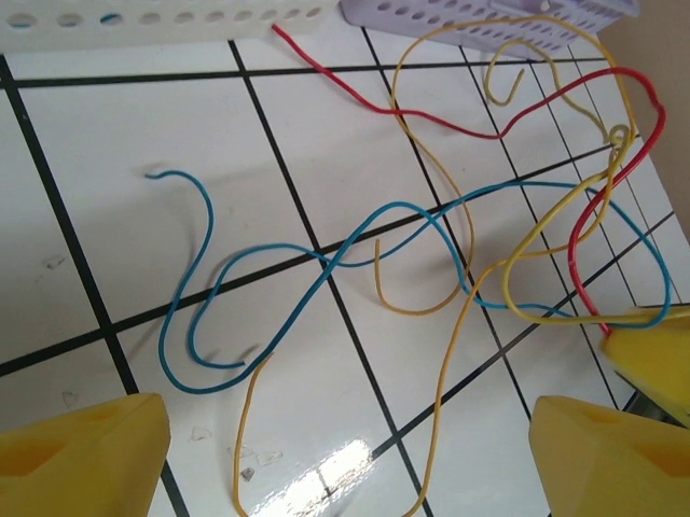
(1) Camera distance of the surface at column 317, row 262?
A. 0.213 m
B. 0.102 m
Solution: A
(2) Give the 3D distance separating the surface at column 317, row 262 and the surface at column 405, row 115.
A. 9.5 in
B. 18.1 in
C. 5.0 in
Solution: C
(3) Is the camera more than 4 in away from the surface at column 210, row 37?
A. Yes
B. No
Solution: A
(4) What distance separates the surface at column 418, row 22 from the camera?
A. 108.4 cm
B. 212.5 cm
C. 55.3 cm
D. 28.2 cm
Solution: D
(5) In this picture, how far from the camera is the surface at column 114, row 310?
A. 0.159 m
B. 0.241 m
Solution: A
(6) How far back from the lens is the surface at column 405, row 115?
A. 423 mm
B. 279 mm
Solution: B
